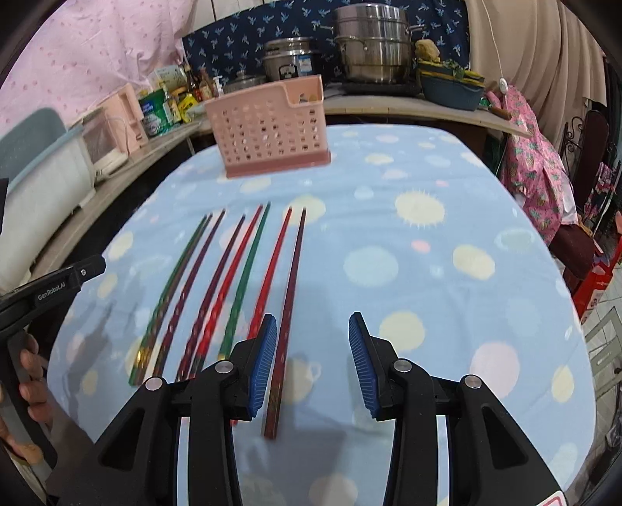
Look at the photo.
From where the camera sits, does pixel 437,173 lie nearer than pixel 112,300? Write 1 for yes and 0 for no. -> 0
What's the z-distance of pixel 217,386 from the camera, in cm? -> Approx. 6.6 centimeters.
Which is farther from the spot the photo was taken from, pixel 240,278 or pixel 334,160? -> Pixel 334,160.
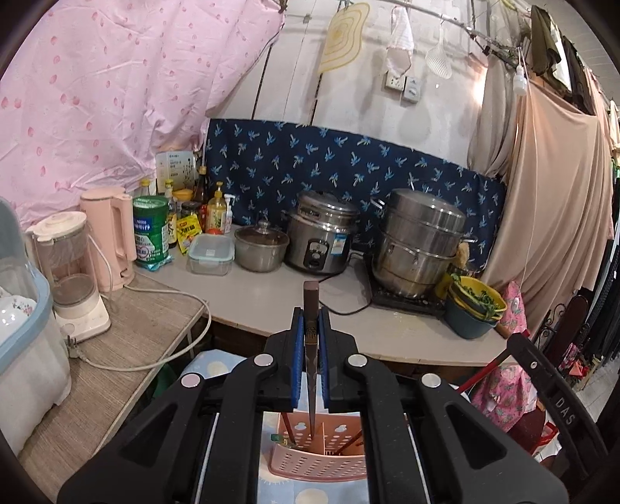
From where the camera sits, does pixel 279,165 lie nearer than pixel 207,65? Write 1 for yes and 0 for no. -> 0
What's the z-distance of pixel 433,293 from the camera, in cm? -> Approx. 80.7 centimeters.
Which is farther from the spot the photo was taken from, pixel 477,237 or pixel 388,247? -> Pixel 477,237.
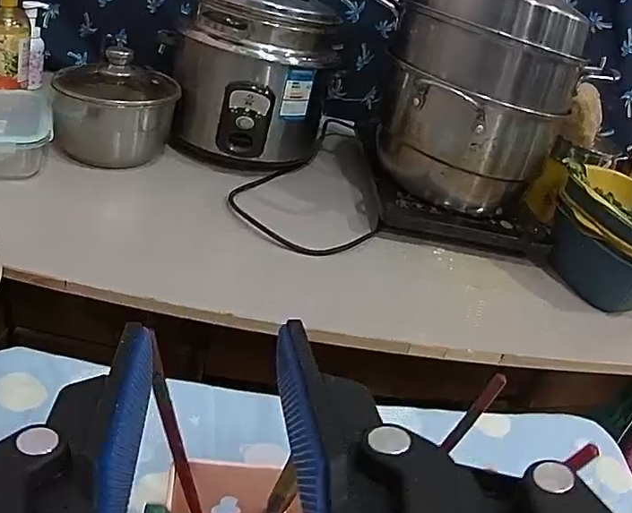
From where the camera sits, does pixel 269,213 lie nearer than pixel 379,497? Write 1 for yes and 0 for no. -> 0
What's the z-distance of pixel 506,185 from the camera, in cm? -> Approx. 75.0 centimeters.
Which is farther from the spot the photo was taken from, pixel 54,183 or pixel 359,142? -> Pixel 359,142.
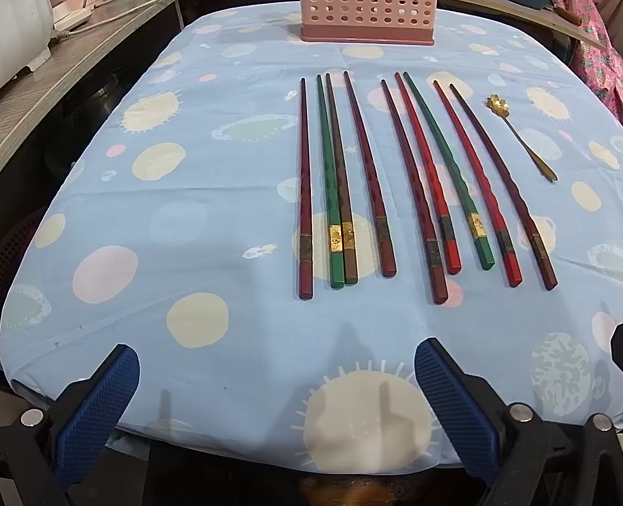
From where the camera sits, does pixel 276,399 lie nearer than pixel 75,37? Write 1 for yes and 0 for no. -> 1
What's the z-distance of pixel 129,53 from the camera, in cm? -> Approx. 54.8 centimeters.
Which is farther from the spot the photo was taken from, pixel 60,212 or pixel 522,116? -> Pixel 522,116.
